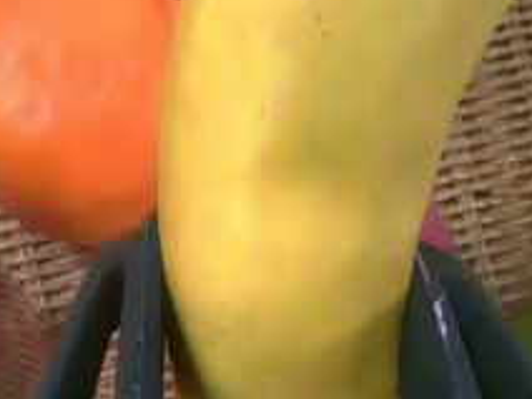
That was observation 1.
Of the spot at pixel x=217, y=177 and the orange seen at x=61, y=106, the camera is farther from the orange seen at x=61, y=106.
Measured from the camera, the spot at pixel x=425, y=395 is 9.8 centimetres away.
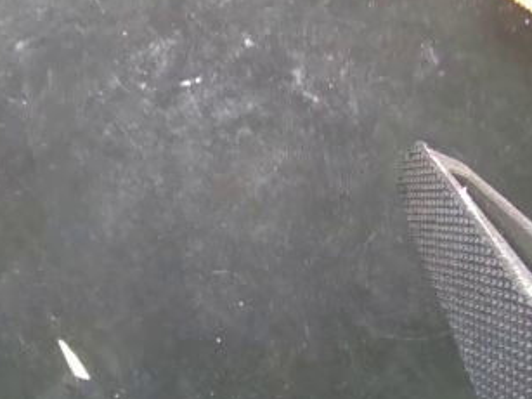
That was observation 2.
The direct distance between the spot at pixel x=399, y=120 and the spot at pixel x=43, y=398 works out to 20.8 centimetres.
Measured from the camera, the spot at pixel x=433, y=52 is 29.1 centimetres away.
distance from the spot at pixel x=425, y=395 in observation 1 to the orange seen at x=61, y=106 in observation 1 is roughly 11.7 centimetres
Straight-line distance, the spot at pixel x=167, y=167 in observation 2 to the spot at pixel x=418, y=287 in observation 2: 12.6 centimetres.
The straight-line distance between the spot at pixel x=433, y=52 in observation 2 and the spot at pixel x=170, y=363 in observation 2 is 19.3 centimetres.
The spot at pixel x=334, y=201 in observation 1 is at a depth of 9.5 centimetres.
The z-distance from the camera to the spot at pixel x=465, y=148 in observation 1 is 27.5 centimetres.
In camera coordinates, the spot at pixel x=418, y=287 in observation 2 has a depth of 25.5 centimetres.
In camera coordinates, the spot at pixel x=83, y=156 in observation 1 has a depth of 18.7 centimetres.
